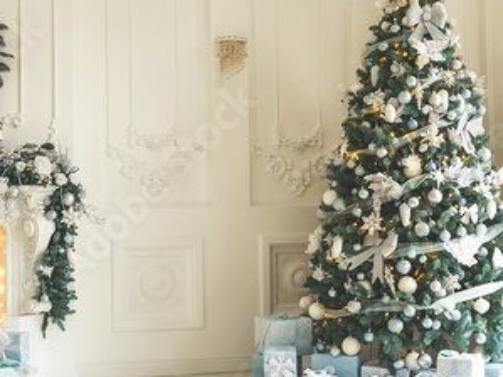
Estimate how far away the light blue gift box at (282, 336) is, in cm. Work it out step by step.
Endpoints: (254, 335), (312, 335)
Physical size ≈ 37.4 cm
Size in pixels = 312 − 254 = 58 px
Focal length ≈ 770 px
Distance = focal length × physical size / size in pixels = 770 × 37.4 / 58 = 496.5 cm
